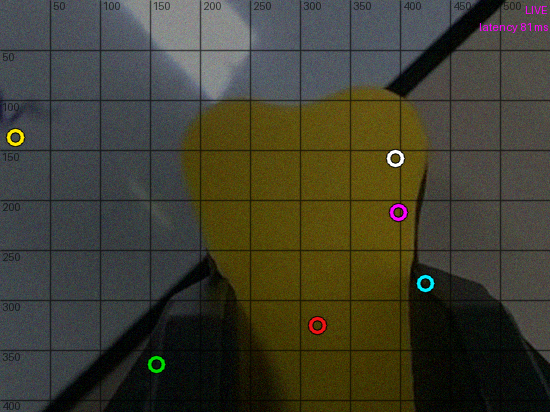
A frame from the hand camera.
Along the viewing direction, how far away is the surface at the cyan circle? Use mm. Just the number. 90
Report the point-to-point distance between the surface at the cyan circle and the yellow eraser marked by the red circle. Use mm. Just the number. 15
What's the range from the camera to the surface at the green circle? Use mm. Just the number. 73
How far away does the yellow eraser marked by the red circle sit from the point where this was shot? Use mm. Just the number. 94
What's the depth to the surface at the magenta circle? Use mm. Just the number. 101
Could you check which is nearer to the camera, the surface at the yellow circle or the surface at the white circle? surface at the white circle
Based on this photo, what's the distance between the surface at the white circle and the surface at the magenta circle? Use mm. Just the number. 9
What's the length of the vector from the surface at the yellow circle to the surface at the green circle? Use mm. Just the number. 123
